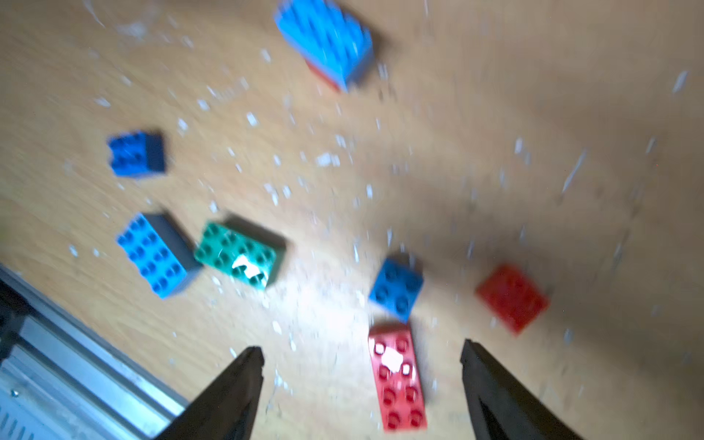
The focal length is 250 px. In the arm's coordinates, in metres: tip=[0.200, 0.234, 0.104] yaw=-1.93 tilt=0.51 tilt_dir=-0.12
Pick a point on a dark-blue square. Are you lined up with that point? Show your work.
Dark-blue square: pixel (394, 292)
Going straight down, the gripper lands at: (372, 296)
Offset right in the image ~ 0.016 m
Offset up in the image ~ 0.003 m
Image right, in the arm's axes = (cos(yaw), sin(yaw)) = (cos(-1.93), sin(-1.93)) = (-0.352, -0.936)
Image up, in the arm's axes = (-sin(yaw), cos(yaw)) = (0.936, -0.352)
Move = offset right * image right + offset up * image up = 0.016 * (-0.352, -0.936) + 0.003 * (0.936, -0.352) = (-0.003, -0.016) m
Goal = tip + move = (0.200, 0.234) + (-0.003, -0.016) = (0.197, 0.218) m
Distance to move = sqrt((-0.003)**2 + (-0.016)**2) = 0.016 m
Lined up (within 0.02 m)? 0.016 < 0.02, so yes
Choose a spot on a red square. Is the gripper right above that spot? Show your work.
Red square: pixel (509, 292)
Going straight down, the gripper lands at: (372, 296)
Offset right in the image ~ 0.094 m
Offset up in the image ~ 0.006 m
Image right, in the arm's axes = (cos(yaw), sin(yaw)) = (cos(-1.93), sin(-1.93)) = (-0.352, -0.936)
Image up, in the arm's axes = (-sin(yaw), cos(yaw)) = (0.936, -0.352)
Move = offset right * image right + offset up * image up = 0.094 * (-0.352, -0.936) + 0.006 * (0.936, -0.352) = (-0.027, -0.090) m
Goal = tip + move = (0.200, 0.234) + (-0.027, -0.090) = (0.173, 0.144) m
Distance to move = sqrt((-0.027)**2 + (-0.090)**2) = 0.094 m
Lined up (within 0.02 m)? 0.094 >= 0.02, so no
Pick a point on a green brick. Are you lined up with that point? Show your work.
Green brick: pixel (248, 260)
Going straight down, the gripper lands at: (372, 296)
Offset right in the image ~ -0.096 m
Offset up in the image ~ 0.022 m
Image right, in the arm's axes = (cos(yaw), sin(yaw)) = (cos(-1.93), sin(-1.93)) = (-0.352, -0.936)
Image up, in the arm's axes = (-sin(yaw), cos(yaw)) = (0.936, -0.352)
Move = offset right * image right + offset up * image up = -0.096 * (-0.352, -0.936) + 0.022 * (0.936, -0.352) = (0.054, 0.082) m
Goal = tip + move = (0.200, 0.234) + (0.054, 0.082) = (0.254, 0.316) m
Distance to move = sqrt(0.054**2 + 0.082**2) = 0.098 m
Lined up (within 0.02 m)? 0.098 >= 0.02, so no
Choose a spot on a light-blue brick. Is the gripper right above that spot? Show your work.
Light-blue brick: pixel (323, 32)
Going straight down, the gripper lands at: (372, 296)
Offset right in the image ~ -0.033 m
Offset up in the image ~ 0.169 m
Image right, in the arm's axes = (cos(yaw), sin(yaw)) = (cos(-1.93), sin(-1.93)) = (-0.352, -0.936)
Image up, in the arm's axes = (-sin(yaw), cos(yaw)) = (0.936, -0.352)
Move = offset right * image right + offset up * image up = -0.033 * (-0.352, -0.936) + 0.169 * (0.936, -0.352) = (0.170, -0.029) m
Goal = tip + move = (0.200, 0.234) + (0.170, -0.029) = (0.370, 0.205) m
Distance to move = sqrt(0.170**2 + (-0.029)**2) = 0.172 m
Lined up (within 0.02 m)? 0.172 >= 0.02, so no
